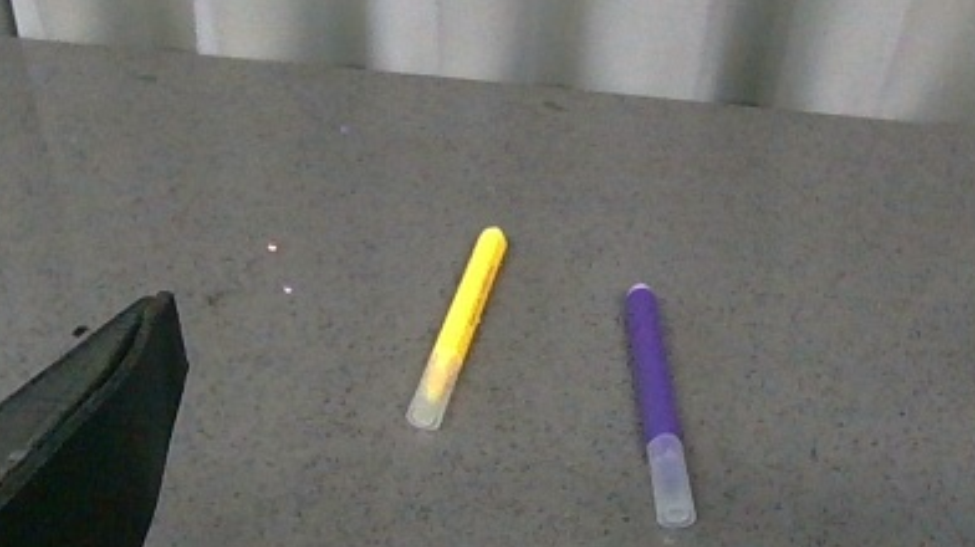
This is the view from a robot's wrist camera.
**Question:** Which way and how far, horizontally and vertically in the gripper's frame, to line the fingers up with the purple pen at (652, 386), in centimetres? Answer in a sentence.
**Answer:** Aligning the claw with the purple pen at (652, 386) in the gripper frame takes 6.8 cm right and 25.6 cm down.

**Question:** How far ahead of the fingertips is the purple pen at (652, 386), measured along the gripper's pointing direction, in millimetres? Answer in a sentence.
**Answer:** The fingertips would draw level with the purple pen at (652, 386) after a forward move of 253 mm.

